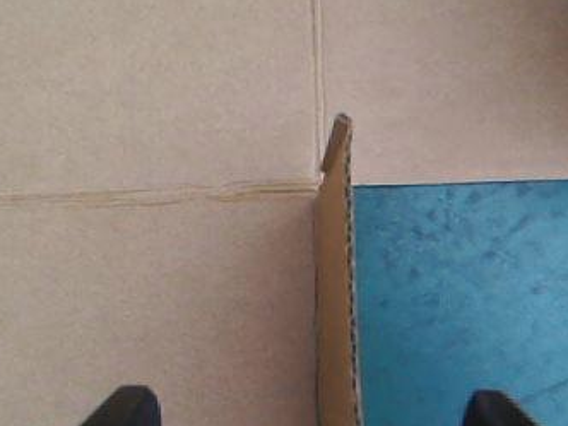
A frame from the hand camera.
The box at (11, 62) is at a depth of 0.256 metres.
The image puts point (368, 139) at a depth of 0.241 metres.
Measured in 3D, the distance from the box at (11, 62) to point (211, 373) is 0.111 metres.
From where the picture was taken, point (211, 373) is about 0.239 metres away.
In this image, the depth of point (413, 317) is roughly 0.234 metres.
